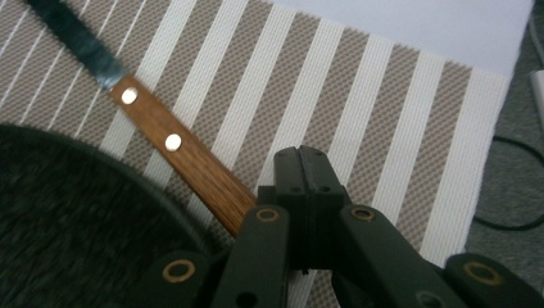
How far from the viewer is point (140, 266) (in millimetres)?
92

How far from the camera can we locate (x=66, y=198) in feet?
0.314

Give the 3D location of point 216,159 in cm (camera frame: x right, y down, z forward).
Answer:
(-1.7, 0.2, 8.8)

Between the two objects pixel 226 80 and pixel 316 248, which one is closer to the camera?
pixel 316 248

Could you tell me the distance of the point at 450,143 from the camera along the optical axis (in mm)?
112

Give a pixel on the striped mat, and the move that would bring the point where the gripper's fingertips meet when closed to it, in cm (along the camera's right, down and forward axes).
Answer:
(359, 96), offset (2.8, -3.0, 0.5)

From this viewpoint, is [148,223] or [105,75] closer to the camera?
[148,223]

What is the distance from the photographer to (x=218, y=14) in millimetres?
127

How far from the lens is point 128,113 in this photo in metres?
0.108

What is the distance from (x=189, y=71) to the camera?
0.399 feet

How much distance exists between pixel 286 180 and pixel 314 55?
0.067 metres

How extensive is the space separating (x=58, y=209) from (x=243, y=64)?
8.9 centimetres

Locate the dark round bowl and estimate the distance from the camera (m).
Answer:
[69, 218], 0.096 m

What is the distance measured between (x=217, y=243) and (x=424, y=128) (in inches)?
3.70

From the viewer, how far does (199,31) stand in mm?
125

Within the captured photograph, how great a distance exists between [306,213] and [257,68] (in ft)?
0.235

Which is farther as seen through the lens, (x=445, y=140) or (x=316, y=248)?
(x=445, y=140)

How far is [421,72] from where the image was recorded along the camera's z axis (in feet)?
0.389

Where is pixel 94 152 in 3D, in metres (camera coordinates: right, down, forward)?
(-0.060, -0.001, 0.094)
